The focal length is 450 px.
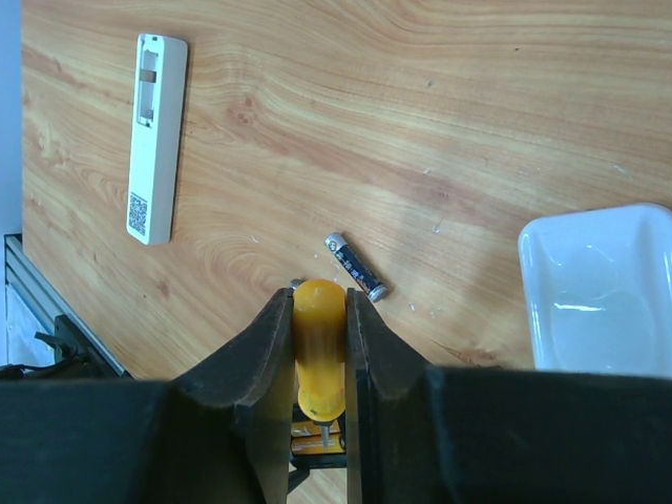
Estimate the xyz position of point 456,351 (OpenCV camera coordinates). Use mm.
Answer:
(55, 46, 210)

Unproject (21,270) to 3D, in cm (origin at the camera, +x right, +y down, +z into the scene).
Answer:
(-43.5, 2.5, 60.1)

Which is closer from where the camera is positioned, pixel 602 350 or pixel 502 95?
pixel 602 350

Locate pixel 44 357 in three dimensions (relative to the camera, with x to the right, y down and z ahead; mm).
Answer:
(-379, 137, 568)

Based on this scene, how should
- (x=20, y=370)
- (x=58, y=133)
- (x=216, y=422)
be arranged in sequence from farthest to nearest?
(x=58, y=133), (x=20, y=370), (x=216, y=422)

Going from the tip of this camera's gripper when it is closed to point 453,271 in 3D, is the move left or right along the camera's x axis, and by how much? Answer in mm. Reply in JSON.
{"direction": "right", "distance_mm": 65}

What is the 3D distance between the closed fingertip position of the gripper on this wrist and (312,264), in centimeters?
11.1

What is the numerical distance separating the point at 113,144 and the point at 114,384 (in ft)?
1.362

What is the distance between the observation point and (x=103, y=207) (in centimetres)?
42.0

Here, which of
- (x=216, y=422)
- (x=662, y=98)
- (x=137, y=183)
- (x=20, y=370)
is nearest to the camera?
(x=216, y=422)

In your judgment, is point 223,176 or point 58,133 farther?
point 58,133

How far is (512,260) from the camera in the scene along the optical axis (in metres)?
0.189

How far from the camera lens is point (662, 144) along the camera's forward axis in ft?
0.502

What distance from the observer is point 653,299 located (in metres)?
0.144

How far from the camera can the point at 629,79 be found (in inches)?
6.16

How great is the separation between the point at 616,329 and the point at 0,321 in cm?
80.4

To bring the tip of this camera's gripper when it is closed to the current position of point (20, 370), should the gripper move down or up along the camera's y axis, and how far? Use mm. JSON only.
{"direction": "down", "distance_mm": 94}

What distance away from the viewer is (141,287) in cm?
39.3

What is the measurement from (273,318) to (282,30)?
197 mm

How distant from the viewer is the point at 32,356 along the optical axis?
60.7cm

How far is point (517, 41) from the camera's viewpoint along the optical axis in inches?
6.95

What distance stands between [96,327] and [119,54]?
0.903 feet

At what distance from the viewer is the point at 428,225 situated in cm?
21.1

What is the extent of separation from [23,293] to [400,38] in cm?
63.3

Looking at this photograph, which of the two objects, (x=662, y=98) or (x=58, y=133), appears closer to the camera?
(x=662, y=98)

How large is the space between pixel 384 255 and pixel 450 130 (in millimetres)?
67

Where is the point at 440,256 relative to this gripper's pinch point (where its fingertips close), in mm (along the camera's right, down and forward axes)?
(60, -15, 60)
